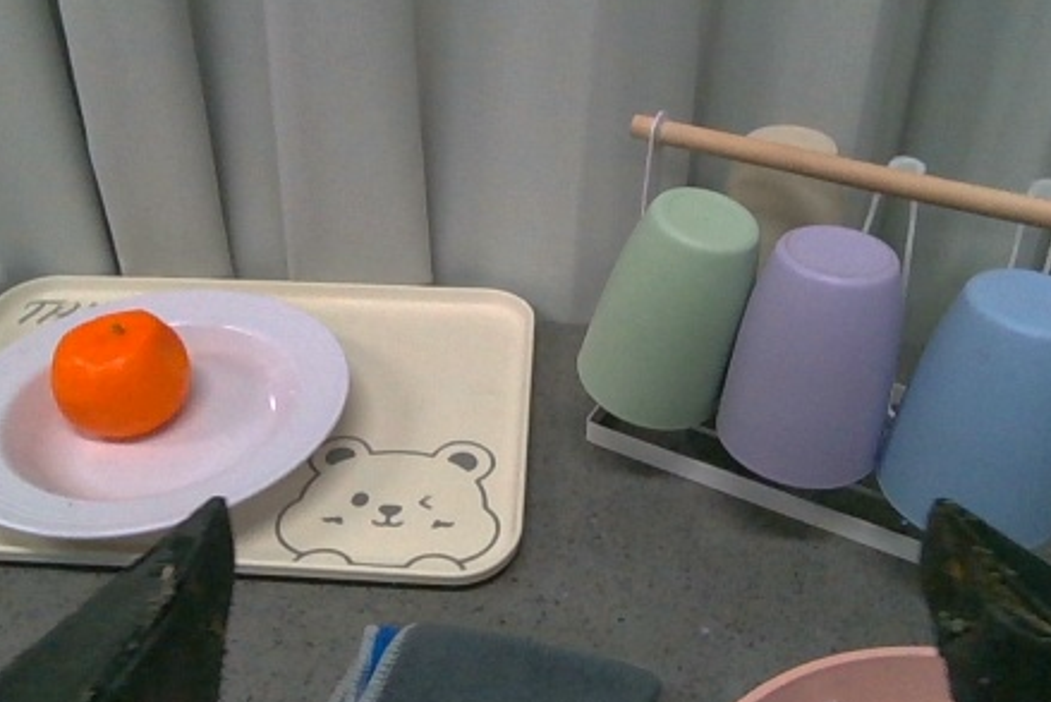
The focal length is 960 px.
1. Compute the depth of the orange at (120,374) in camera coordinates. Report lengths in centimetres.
52.3 cm or so.
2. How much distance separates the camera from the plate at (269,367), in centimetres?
Looks like 59.4 cm.
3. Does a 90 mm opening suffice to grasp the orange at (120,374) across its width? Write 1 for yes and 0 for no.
1
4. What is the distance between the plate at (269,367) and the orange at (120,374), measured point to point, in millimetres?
About 97 mm, straight-line.
